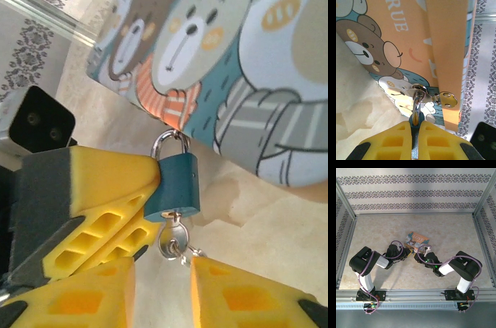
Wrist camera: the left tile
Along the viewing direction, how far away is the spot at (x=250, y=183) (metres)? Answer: 0.144 metres
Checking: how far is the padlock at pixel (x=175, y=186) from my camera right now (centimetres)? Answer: 11.5 centimetres
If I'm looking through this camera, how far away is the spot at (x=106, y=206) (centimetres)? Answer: 11.0 centimetres
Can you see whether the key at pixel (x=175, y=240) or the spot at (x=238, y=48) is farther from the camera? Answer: The key at pixel (x=175, y=240)
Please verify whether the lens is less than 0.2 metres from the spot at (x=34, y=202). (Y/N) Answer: Y
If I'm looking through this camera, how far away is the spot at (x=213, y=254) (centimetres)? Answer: 15.0 centimetres
